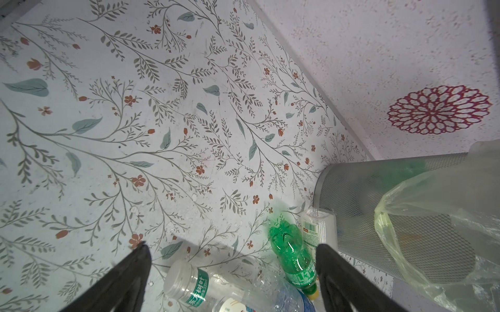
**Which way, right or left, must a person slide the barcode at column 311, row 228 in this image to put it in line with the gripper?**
left

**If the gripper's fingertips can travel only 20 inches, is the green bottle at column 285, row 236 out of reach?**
no

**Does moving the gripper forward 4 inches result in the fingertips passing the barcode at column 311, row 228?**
no

